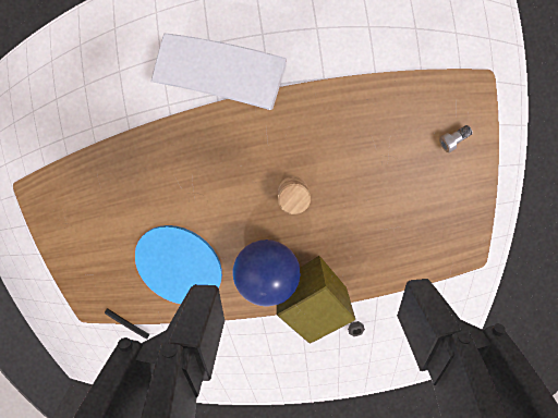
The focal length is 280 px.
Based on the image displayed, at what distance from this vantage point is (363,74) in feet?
0.610

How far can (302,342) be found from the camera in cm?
29.3

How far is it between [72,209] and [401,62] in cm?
33.9

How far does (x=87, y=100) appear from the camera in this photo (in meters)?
0.195

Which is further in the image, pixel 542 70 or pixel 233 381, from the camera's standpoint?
pixel 542 70

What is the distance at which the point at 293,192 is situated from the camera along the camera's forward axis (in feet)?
0.652

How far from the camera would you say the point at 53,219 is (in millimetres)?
238

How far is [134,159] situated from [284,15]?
17.1 centimetres

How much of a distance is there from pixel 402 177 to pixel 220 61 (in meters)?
0.168

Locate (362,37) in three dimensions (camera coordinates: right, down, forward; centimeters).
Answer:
(6.4, -13.2, 17.7)

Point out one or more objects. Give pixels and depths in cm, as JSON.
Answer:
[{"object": "bolt", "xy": [455, 138], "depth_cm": 18.9}, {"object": "coaster", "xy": [176, 261], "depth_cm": 24.6}, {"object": "block", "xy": [317, 303], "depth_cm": 20.6}, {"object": "ball", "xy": [266, 272], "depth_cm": 19.3}, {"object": "nut", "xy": [358, 328], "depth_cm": 27.3}, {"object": "cylinder", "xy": [293, 195], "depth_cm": 20.0}]

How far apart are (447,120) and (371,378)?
343mm

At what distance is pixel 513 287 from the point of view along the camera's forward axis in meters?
1.227

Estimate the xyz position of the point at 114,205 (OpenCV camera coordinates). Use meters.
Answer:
(-0.156, -0.004, 0.230)

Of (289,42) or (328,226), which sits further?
(328,226)

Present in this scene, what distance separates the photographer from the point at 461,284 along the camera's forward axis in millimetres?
263

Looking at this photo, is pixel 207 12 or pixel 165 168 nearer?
pixel 207 12

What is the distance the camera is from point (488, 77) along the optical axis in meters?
0.177
